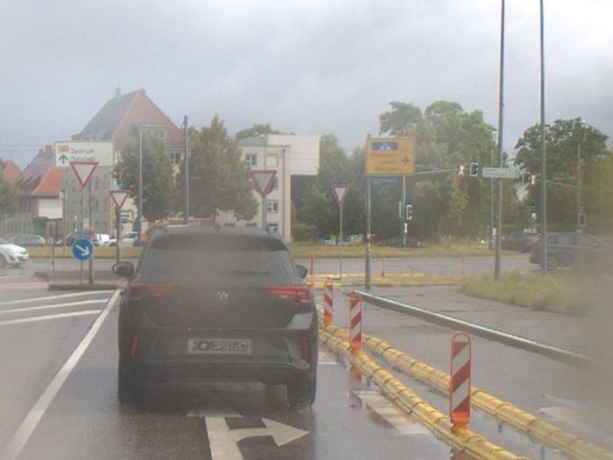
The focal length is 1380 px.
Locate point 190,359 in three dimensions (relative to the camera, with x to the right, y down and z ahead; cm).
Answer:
(-96, 102, 1140)

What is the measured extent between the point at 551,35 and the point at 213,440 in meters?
10.0

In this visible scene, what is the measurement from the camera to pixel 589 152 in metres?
19.4

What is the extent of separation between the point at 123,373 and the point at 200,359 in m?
0.71

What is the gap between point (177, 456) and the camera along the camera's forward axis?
30.9 feet

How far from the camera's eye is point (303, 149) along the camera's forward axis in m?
42.9

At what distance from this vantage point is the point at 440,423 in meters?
11.0

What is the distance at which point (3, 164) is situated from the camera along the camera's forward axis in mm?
40858

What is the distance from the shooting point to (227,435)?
34.4ft

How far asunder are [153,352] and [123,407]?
1.65 ft

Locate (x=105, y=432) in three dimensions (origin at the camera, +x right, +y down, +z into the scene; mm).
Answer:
(-1664, 1595, 11392)

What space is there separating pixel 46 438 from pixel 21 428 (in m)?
0.69

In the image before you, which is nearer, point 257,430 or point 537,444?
point 537,444

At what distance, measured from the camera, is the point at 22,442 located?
9852 millimetres

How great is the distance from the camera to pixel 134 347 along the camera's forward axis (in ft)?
37.2

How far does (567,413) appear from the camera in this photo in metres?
12.1

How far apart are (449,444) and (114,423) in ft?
9.22

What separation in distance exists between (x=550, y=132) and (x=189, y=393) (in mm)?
9256

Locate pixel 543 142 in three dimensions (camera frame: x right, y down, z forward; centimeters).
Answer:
(326, -115, 1945)
